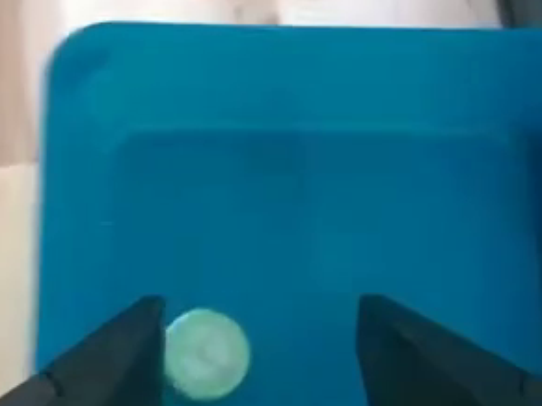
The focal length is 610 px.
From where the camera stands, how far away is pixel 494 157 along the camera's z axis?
251 mm

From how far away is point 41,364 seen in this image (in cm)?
15.1

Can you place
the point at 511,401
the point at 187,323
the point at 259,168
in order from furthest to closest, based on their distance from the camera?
the point at 259,168 > the point at 187,323 > the point at 511,401

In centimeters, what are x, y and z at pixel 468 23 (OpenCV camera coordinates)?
(8.2, -7.6, 26.6)

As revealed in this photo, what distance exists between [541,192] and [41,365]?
19.3 centimetres

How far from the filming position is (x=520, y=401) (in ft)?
0.229

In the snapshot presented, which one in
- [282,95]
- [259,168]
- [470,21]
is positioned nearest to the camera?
[282,95]

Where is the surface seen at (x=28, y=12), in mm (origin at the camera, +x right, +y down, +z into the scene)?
(-98, -77, 237)

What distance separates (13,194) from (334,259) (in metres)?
0.124

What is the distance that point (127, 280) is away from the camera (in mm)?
219

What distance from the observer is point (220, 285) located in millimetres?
224

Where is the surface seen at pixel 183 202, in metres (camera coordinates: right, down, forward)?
(-0.034, 0.000, 0.229)

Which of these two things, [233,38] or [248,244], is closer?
[233,38]

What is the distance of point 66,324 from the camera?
6.70 inches

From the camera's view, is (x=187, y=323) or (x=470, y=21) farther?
(x=470, y=21)

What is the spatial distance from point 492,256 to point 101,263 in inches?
5.86

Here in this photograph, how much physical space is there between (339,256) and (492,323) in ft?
0.205

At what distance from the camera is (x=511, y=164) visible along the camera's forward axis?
251 millimetres

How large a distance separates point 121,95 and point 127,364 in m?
0.145

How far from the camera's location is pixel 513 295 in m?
0.240

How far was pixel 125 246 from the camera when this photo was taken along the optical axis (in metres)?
0.221

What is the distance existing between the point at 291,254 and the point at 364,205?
0.113 ft

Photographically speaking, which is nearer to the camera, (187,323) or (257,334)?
(187,323)
